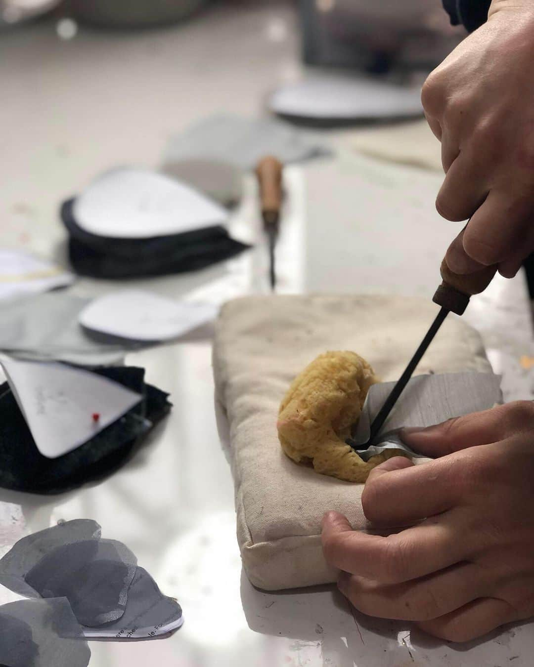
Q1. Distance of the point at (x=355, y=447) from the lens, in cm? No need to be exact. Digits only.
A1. 45

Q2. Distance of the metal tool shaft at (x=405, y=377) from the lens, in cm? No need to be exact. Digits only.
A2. 45

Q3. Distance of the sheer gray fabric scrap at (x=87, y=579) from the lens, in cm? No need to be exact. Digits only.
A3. 42

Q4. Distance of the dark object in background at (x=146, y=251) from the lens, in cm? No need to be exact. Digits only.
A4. 59

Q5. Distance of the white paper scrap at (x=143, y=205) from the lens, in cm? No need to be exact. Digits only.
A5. 62

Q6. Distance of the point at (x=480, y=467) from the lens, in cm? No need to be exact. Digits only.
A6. 41

